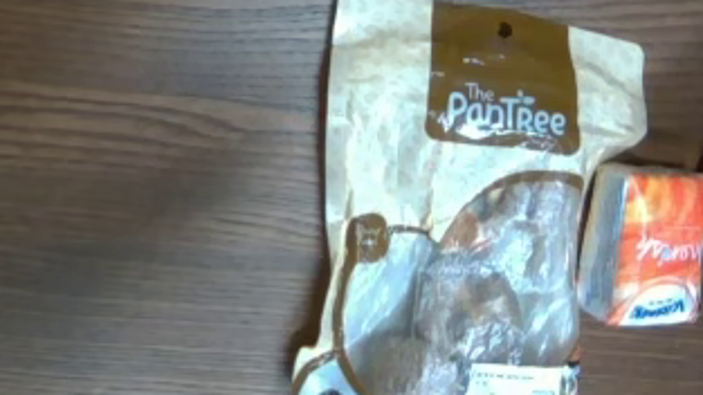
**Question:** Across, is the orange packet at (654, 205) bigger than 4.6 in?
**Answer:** No

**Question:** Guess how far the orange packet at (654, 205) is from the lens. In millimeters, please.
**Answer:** Around 333 mm.

